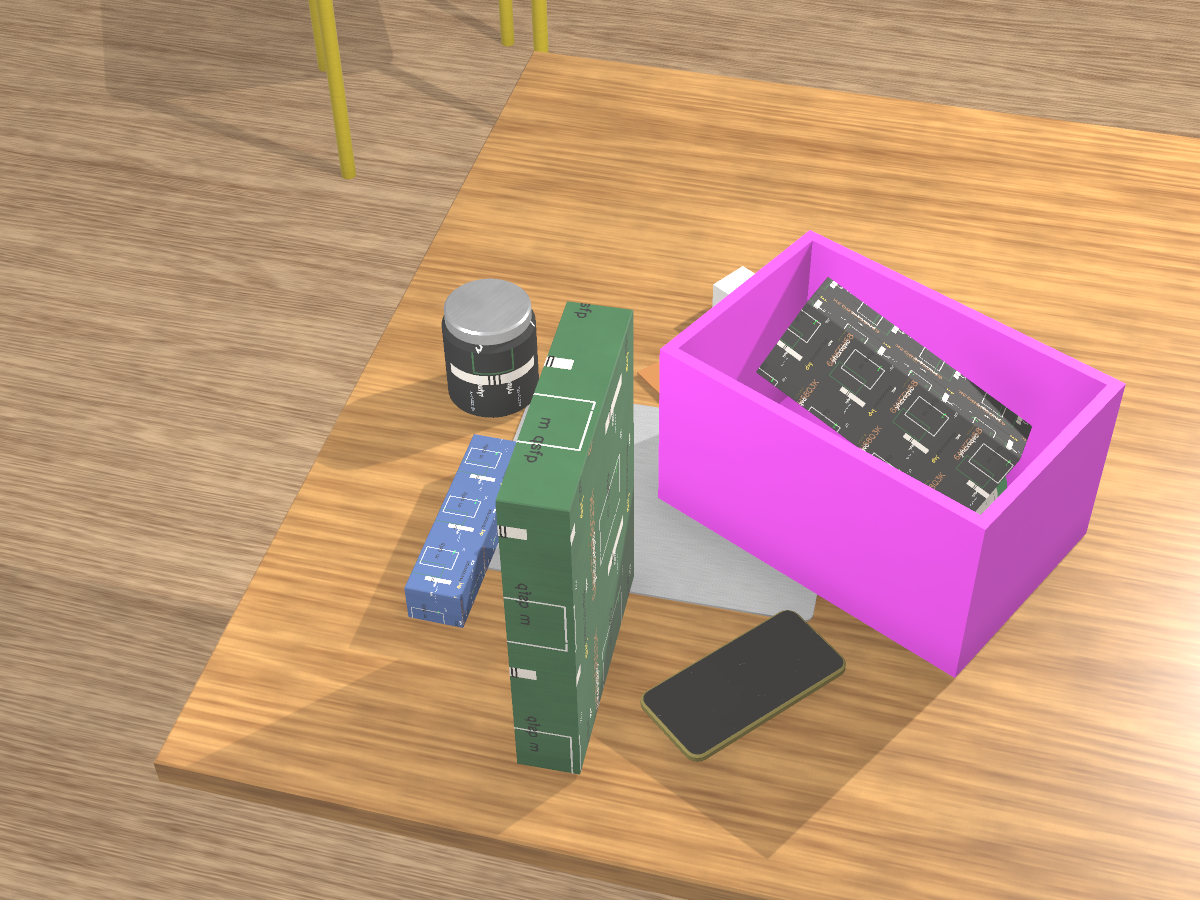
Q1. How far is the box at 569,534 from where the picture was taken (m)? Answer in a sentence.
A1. The distance between the camera and the box at 569,534 comes out to 1.12 m.

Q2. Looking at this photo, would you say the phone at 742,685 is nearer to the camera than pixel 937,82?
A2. Yes.

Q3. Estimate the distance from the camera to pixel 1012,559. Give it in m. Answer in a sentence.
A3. Pixel 1012,559 lies at roughly 1.34 m from the camera.

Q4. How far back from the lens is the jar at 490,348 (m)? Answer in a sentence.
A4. In camera coordinates, the jar at 490,348 has a depth of 1.52 m.

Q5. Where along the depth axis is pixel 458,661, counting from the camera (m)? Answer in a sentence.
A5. The distance from the camera to pixel 458,661 is 1.39 m.

